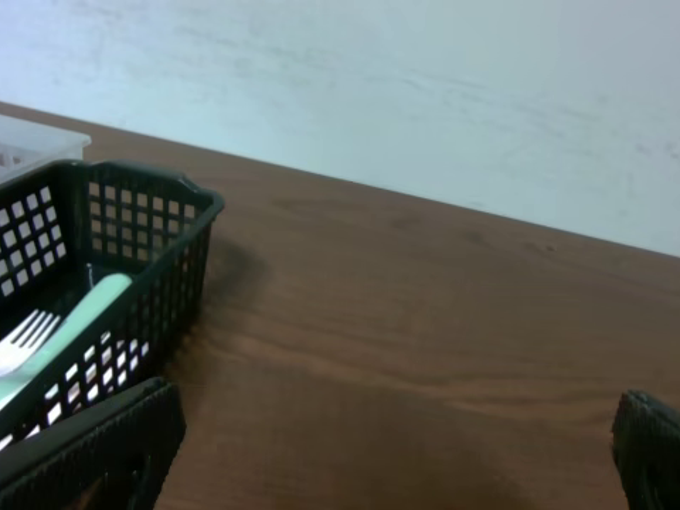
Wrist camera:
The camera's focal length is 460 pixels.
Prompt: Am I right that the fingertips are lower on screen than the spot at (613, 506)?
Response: No.

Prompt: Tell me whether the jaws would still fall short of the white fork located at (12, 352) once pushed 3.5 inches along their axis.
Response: yes

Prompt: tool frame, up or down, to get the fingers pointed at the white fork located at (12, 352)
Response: Shift down.

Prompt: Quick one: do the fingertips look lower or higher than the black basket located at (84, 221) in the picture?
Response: In the picture, the fingertips appear lower than the black basket located at (84, 221).

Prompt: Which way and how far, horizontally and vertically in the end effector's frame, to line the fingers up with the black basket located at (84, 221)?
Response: Move 23.2 centimeters left and 4.8 centimeters down.

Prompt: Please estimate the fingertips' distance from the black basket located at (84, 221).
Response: I'd put it at 34.0 centimeters.

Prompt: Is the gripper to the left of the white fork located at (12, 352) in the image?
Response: no

